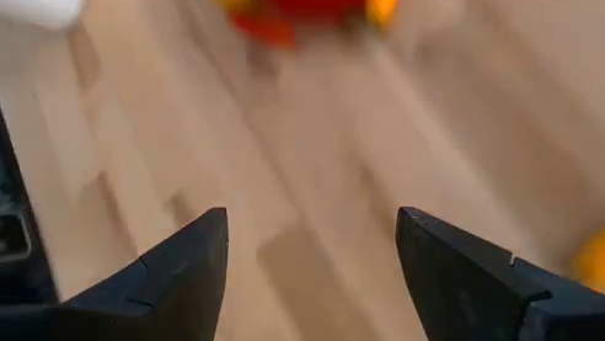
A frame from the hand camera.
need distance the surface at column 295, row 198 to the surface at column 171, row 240 around 156mm
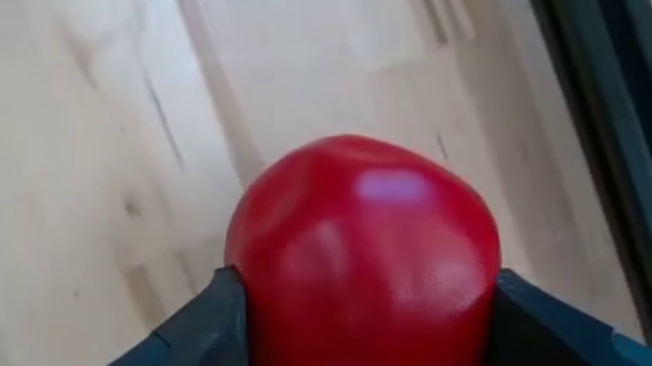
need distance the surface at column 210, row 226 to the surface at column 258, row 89 around 43mm
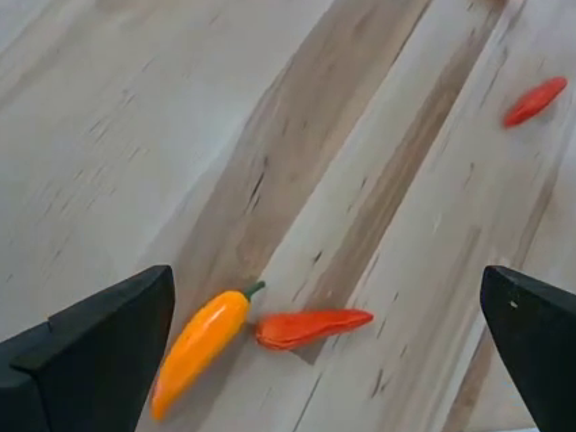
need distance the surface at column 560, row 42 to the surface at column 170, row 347 around 314mm
